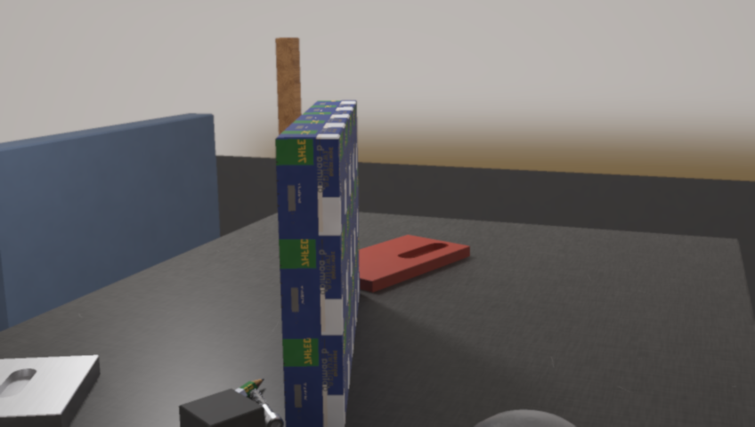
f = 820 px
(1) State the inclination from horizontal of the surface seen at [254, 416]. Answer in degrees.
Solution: 89 degrees
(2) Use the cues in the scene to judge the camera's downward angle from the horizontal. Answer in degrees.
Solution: 12 degrees
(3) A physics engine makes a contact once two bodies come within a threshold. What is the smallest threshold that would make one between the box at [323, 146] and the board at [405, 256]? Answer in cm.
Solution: 0.8 centimetres
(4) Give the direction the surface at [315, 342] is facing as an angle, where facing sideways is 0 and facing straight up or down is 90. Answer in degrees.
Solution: 0 degrees
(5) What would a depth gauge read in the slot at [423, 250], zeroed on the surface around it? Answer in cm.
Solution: 0.6 centimetres
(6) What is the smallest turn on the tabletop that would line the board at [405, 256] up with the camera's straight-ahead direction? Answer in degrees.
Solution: 40 degrees
